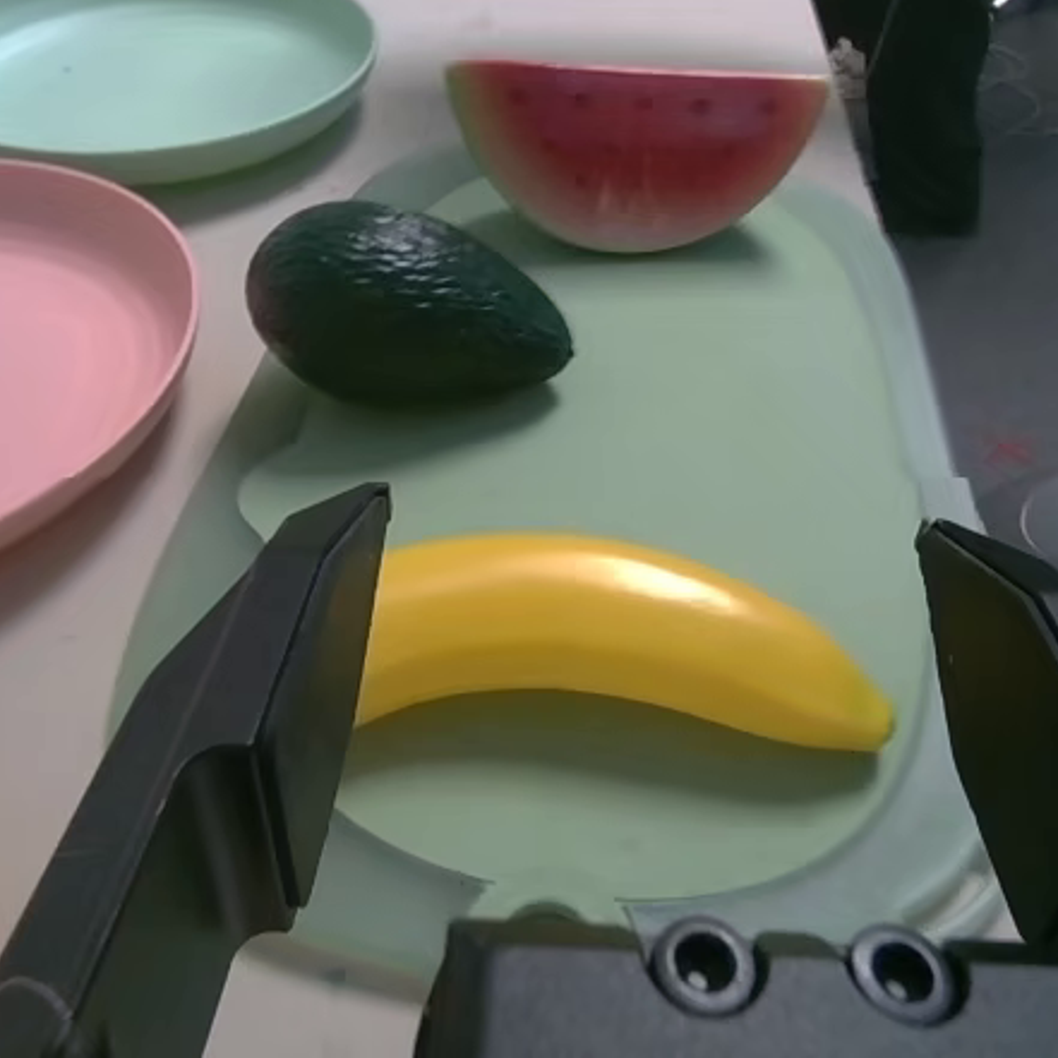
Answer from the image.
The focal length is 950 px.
**To find the watermelon in the image after spotting the dark green toy avocado, should I look right or left?**
Right

**Name the side of the dark green toy avocado where the watermelon is, left or right.**
Right

**Comparing closeness to the camera, which of these claims is a mistake: the banana is nearer or the watermelon is nearer?**
The watermelon is nearer

**If they were matching objects, which would take up fewer pixels in this wrist-camera shot, the banana or the watermelon?**
The watermelon

